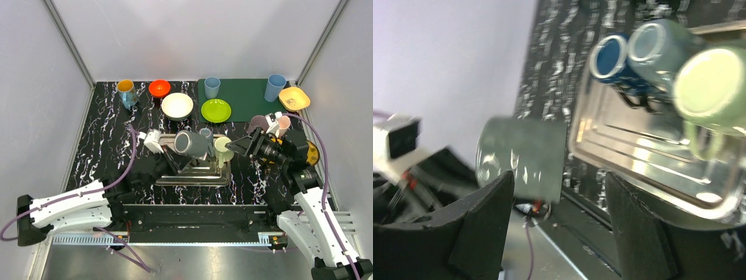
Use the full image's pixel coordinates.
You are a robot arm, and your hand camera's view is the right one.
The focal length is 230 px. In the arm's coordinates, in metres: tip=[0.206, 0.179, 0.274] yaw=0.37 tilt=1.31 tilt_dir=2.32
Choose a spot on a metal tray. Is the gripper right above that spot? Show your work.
Metal tray: pixel (647, 166)
Spot straight below the gripper: (720, 183)
Offset right in the picture ≈ -0.106 m
Offset up in the picture ≈ 0.035 m
Picture right, in the arm's axes = (cos(yaw), sin(yaw)) = (cos(0.37), sin(0.37)) = (0.932, 0.362)
Picture up, in the arm's axes = (-sin(yaw), cos(yaw)) = (-0.362, 0.932)
Move = offset right × picture right + offset up × picture up = -0.106 × (0.932, 0.362) + 0.035 × (-0.362, 0.932) = (-0.111, -0.006) m
Goal = tip + move = (0.206, 0.179) + (-0.111, -0.006) = (0.095, 0.173) m
Distance to move = √((-0.111)² + (-0.006)²) = 0.111 m
Lined up (within 0.02 m)? 0.111 ≥ 0.02, so no
